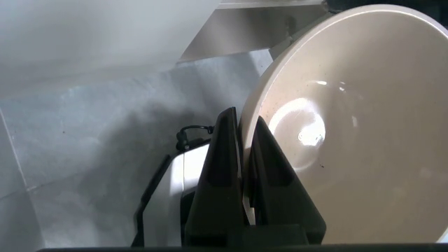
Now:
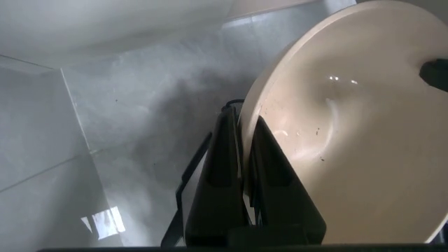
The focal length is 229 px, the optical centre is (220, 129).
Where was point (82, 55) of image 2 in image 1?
[44, 85]
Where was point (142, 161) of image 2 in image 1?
[90, 194]
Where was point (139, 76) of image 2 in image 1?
[90, 109]
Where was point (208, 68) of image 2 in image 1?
[158, 102]
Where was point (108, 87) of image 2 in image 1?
[54, 119]
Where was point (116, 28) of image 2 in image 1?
[91, 63]
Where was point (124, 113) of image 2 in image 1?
[72, 144]
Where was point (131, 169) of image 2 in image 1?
[77, 204]
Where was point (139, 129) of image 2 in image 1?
[88, 161]
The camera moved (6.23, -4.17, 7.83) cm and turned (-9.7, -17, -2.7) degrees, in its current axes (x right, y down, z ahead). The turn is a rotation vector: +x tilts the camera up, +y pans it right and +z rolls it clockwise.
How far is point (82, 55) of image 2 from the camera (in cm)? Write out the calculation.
Match in image 1: (44, 85)
Lens distortion: small
With the camera's turn undone = (44, 85) rotated by (9.7, 17, 2.7) degrees = (132, 47)
Shift in x = 132 - 82 = 50 px
Pixels from centre = 132 - 220 = -88 px
Depth = (focal length * move right - pixels from centre * move ahead) / shift = (229 * 6.23 - (-88) * 7.83) / 50 = (1426.67 - (-689.04)) / 50 = 2115.71 / 50 = 42.3 cm
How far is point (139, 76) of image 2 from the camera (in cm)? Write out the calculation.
Match in image 1: (90, 109)
Lens distortion: small
With the camera's turn undone = (90, 109) rotated by (9.7, 17, 2.7) degrees = (168, 69)
Shift in x = 168 - 139 = 29 px
Pixels from centre = 168 - 220 = -52 px
Depth = (focal length * move right - pixels from centre * move ahead) / shift = (229 * 6.23 - (-52) * 7.83) / 29 = (1426.67 - (-407.16)) / 29 = 1833.83 / 29 = 63.2 cm
